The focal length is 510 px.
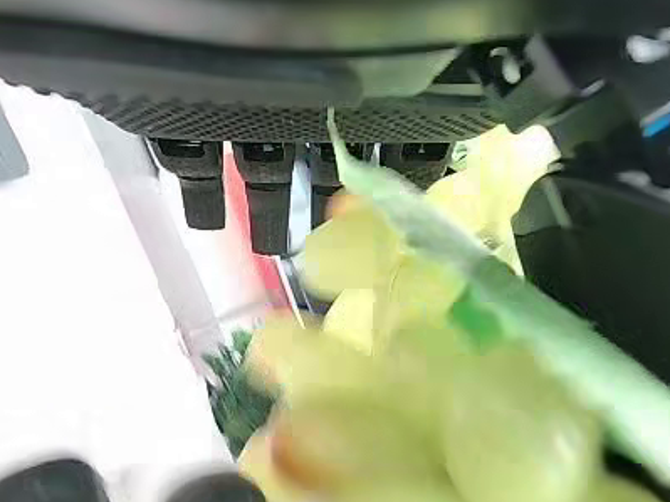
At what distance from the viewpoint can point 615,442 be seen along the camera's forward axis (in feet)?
0.239

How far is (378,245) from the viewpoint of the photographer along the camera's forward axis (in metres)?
0.133

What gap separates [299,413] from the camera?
83 millimetres

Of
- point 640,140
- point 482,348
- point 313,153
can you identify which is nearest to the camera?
point 640,140

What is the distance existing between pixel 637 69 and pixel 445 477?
58 mm

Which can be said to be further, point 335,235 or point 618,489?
point 335,235

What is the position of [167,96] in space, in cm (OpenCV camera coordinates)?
(-2.0, -1.8, 6.1)

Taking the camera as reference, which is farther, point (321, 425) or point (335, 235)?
point (335, 235)

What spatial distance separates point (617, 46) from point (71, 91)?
0.201 feet

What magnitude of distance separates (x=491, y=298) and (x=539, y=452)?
0.025m

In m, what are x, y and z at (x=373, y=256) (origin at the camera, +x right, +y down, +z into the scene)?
(0.010, 0.001, 0.133)

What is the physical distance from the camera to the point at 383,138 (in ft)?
0.295

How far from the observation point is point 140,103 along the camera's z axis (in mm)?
70

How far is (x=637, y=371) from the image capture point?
2.77 inches

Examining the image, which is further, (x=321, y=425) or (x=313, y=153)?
(x=313, y=153)

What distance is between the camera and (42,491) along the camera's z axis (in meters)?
0.063

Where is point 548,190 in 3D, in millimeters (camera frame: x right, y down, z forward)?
(27, -7, 68)

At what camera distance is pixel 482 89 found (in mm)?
69

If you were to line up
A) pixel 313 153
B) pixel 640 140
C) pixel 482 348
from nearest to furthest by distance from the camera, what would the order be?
pixel 640 140 → pixel 482 348 → pixel 313 153

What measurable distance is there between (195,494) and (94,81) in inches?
2.49

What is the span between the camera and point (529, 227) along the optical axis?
2.92 inches

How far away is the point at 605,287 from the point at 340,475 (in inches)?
1.77
